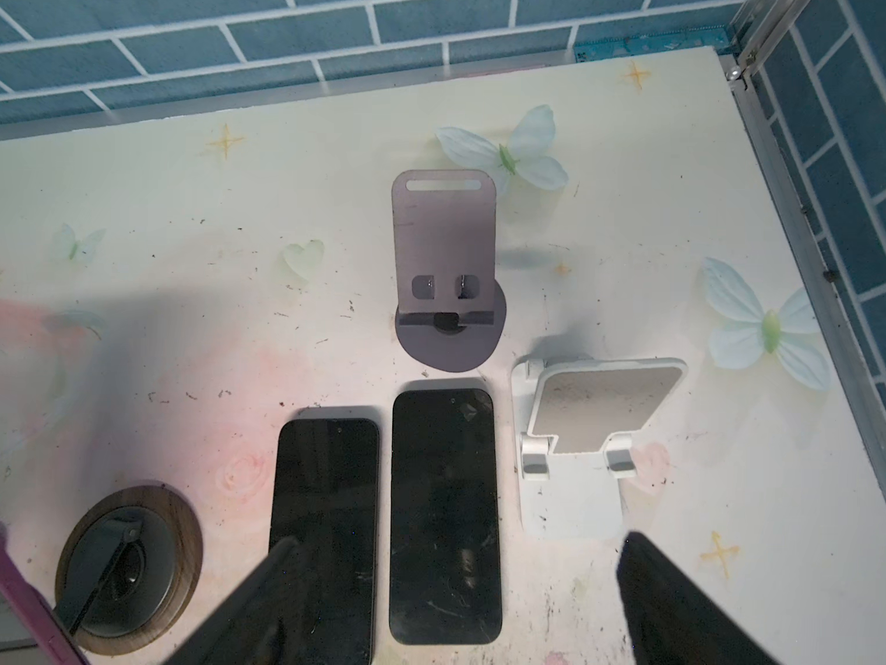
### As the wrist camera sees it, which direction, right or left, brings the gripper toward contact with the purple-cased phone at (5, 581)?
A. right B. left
B.

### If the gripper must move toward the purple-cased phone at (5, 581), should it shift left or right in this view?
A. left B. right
A.

